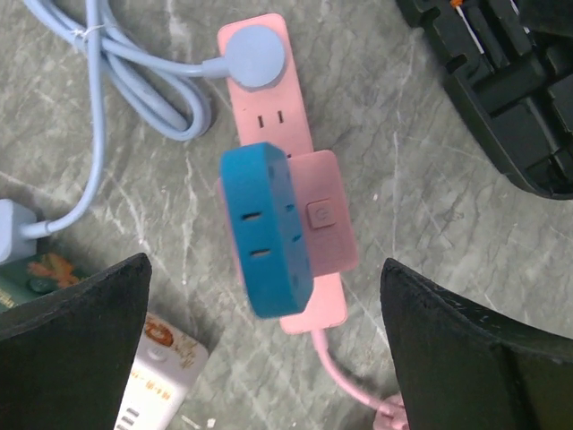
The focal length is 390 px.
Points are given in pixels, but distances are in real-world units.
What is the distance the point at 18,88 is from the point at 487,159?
0.34 m

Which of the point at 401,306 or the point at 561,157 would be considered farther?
the point at 561,157

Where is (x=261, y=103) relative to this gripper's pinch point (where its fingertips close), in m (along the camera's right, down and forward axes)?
(-0.007, -0.088, 0.094)

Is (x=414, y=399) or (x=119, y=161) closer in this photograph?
(x=414, y=399)

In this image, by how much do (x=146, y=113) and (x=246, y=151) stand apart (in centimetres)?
15.2

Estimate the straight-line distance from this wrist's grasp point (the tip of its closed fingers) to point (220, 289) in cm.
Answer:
13.8

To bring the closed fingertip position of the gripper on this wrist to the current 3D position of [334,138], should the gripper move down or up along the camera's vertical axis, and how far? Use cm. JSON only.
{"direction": "up", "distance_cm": 7.2}

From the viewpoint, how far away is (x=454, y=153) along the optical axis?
26.9 cm

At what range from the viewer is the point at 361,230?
272 millimetres

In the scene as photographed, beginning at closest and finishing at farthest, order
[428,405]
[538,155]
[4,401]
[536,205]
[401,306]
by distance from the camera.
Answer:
[4,401] → [428,405] → [401,306] → [538,155] → [536,205]

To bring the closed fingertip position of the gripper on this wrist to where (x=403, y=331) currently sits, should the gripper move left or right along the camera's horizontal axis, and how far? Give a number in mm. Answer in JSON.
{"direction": "right", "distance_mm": 44}

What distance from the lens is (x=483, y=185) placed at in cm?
26.9

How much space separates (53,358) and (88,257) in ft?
0.71

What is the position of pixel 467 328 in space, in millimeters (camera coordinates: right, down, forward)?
(38, 24, 82)

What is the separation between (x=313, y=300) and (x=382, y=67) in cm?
16.5

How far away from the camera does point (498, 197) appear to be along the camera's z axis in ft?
0.88

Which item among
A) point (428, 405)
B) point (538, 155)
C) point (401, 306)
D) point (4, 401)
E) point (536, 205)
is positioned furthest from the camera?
point (536, 205)

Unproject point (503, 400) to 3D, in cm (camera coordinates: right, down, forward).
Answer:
(3.8, 3.2, 6.7)

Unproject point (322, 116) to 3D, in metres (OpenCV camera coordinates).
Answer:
(0.025, -0.069, 0.270)

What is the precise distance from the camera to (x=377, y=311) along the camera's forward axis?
27.4 centimetres

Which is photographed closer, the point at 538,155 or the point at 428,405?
the point at 428,405

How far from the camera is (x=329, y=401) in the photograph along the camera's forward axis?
0.909 ft

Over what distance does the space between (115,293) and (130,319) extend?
16 mm

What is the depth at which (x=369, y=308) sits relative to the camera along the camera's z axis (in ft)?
0.90

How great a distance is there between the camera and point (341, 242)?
186 mm

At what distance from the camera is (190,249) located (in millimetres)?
276

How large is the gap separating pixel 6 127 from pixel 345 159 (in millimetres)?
246
